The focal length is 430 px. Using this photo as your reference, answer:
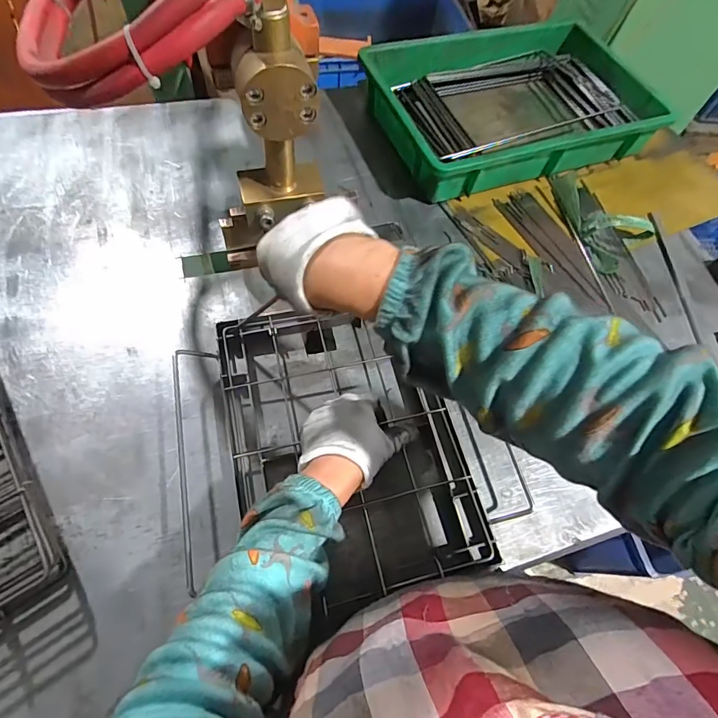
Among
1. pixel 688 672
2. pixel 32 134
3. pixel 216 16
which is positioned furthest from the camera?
pixel 32 134

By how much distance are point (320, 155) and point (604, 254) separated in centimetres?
45.2

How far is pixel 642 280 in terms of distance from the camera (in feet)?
1.98

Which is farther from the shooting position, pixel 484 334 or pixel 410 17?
pixel 410 17

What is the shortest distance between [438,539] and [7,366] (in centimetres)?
50.0

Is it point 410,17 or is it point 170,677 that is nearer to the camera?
point 170,677

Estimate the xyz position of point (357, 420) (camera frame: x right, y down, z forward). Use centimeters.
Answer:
(-0.2, 5.8, 41.1)

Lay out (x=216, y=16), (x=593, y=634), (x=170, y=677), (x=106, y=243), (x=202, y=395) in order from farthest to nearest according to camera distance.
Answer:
(x=106, y=243), (x=202, y=395), (x=216, y=16), (x=170, y=677), (x=593, y=634)

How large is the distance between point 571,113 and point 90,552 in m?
0.93

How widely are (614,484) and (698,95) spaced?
1.76 m

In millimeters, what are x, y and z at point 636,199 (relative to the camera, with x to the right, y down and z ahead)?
(458, -264, 716)

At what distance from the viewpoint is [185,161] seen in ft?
2.11

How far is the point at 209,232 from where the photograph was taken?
1.936ft

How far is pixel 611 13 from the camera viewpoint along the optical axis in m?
1.17

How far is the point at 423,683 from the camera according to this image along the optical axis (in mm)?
212

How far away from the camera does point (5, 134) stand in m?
0.63

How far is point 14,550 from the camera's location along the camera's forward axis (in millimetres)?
399

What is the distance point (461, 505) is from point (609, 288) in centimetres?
36.9

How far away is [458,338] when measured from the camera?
25.7 centimetres

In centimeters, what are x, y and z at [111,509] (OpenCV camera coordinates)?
(-24.0, 14.6, 42.1)

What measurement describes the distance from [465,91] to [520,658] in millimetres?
837

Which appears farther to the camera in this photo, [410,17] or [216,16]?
[410,17]

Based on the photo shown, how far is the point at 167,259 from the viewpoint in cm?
56.5
